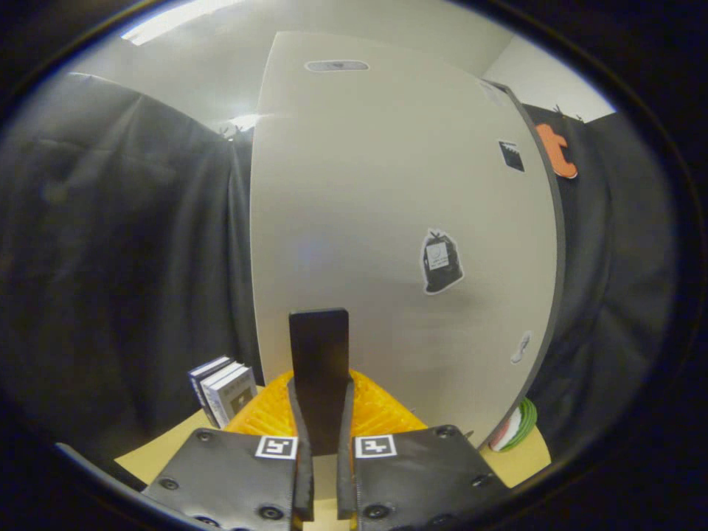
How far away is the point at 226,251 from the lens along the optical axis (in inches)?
35.50

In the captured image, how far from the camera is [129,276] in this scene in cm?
44.1

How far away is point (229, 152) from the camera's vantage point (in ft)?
3.022

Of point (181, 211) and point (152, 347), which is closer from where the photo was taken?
point (152, 347)

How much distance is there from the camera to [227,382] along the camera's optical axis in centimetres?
44.1

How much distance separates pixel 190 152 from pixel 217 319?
762 millimetres

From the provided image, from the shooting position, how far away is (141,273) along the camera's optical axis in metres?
0.486

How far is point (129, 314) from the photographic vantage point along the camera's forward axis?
1.390ft

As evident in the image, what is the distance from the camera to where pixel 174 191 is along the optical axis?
2.007 ft

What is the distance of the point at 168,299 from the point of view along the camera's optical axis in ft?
1.898

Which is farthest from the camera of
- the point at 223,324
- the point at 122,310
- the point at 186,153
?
the point at 223,324

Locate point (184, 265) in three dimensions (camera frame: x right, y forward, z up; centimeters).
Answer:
(-56.4, 66.4, 0.8)

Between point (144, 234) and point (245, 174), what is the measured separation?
1.894 ft

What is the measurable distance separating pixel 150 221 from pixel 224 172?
1.622ft

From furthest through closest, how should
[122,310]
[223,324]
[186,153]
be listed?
1. [223,324]
2. [186,153]
3. [122,310]

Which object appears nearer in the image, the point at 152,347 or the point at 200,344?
the point at 152,347

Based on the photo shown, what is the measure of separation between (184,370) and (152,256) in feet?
1.439

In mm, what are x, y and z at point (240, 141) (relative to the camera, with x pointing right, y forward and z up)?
(-538, 947, 716)

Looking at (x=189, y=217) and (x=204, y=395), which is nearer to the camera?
(x=204, y=395)

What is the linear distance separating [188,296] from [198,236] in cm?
25.7

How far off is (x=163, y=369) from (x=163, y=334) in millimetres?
129

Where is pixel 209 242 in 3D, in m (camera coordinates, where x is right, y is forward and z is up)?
(-0.547, 0.804, 0.108)

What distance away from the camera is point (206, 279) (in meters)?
0.771
